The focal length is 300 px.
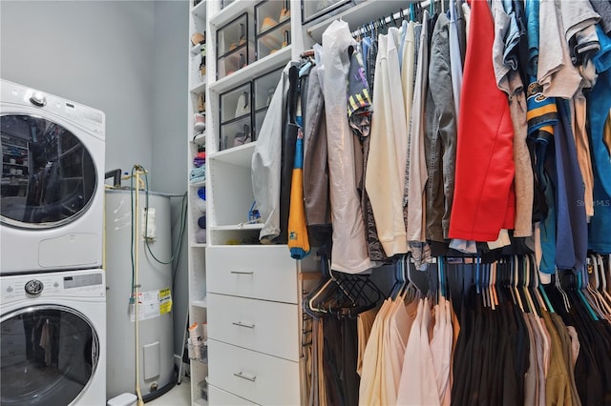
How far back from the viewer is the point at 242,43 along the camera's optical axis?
5.26 feet

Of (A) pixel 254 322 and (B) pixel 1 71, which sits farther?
(B) pixel 1 71

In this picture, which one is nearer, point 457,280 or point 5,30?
point 457,280

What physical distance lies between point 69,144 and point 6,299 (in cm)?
71

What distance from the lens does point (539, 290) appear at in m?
0.89

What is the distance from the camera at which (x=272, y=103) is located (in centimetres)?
112

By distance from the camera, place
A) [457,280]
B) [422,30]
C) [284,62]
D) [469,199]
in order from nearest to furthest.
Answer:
[469,199] → [422,30] → [457,280] → [284,62]

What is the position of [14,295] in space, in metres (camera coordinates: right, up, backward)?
(-1.16, -0.37, -1.18)

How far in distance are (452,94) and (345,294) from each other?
796 millimetres

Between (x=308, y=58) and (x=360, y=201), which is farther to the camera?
(x=308, y=58)

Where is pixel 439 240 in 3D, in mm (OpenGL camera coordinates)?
(350, -98, -773)

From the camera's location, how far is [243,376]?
50.4 inches

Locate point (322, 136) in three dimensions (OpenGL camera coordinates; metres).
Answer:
(0.06, 0.22, -0.99)

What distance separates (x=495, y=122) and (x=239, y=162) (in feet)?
4.24

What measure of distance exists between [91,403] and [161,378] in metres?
0.50

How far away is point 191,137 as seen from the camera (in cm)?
181

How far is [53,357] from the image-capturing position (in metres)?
1.31

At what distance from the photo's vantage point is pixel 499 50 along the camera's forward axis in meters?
0.72

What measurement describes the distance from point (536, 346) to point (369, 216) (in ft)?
1.75

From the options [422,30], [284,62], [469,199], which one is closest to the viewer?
[469,199]

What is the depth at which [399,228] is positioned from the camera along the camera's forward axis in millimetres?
844

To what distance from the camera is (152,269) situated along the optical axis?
1822 mm

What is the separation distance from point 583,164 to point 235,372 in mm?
1430
